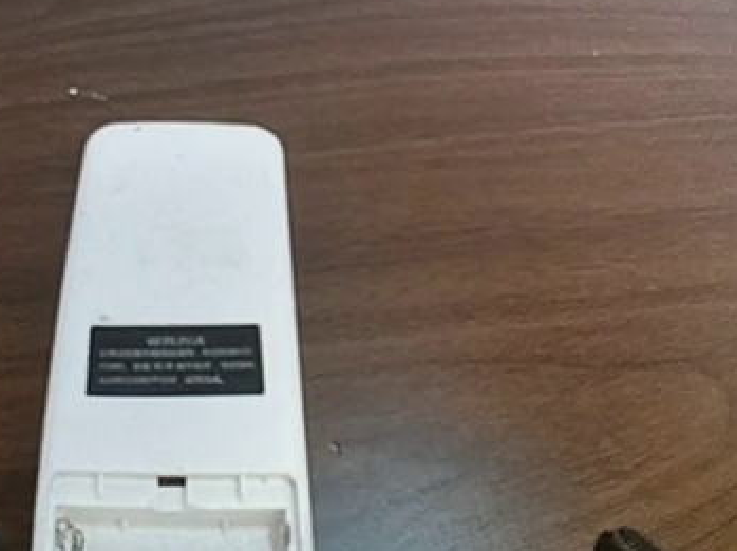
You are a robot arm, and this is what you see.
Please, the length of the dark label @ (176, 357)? 3.6 cm
